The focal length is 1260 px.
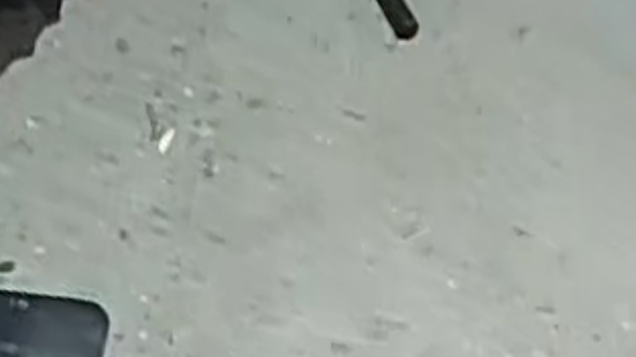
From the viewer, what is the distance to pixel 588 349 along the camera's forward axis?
0.783m

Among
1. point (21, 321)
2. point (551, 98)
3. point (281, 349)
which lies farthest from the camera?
point (551, 98)

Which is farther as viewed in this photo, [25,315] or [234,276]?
[234,276]

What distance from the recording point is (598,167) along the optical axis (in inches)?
33.18

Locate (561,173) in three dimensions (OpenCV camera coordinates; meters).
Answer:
(0.164, -0.003, 0.841)

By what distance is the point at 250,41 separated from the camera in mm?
875

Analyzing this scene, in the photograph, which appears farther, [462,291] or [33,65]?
[33,65]

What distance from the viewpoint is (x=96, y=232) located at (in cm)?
80.7

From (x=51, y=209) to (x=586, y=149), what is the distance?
0.355 metres

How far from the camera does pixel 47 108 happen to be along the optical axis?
0.856 meters

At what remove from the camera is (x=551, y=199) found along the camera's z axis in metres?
0.830

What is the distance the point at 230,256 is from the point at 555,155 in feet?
0.753

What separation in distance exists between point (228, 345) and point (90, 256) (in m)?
0.106

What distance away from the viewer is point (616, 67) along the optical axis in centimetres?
90.8

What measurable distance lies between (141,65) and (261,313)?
209 millimetres

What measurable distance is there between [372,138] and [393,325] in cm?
13.7

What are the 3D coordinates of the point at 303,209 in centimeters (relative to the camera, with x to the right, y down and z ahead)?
(-0.9, 2.1, 82.3)

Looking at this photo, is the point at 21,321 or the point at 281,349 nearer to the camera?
the point at 21,321

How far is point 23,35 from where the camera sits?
2.918 ft

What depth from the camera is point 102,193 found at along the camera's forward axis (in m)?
0.821

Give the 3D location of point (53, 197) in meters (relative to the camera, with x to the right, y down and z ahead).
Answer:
(-0.168, 0.012, 0.815)

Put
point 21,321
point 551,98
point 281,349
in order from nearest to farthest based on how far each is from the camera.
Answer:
point 21,321 < point 281,349 < point 551,98

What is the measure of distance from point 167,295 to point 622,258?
292mm
